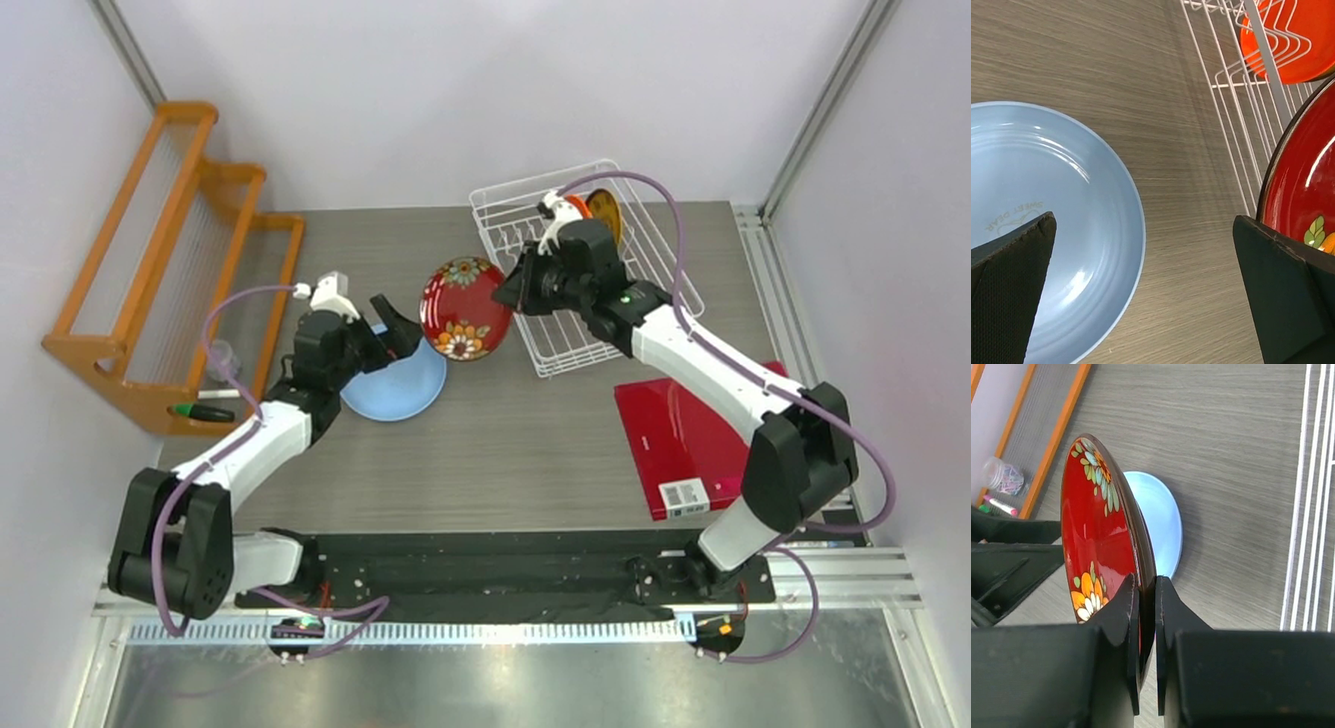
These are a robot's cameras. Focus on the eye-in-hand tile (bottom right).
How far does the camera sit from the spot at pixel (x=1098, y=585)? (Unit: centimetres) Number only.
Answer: 21.4
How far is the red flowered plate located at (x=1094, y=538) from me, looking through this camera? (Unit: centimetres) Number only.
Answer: 20.7
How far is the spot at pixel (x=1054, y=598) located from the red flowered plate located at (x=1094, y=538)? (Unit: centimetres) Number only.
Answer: 34.0
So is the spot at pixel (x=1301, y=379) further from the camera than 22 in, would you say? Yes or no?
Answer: no
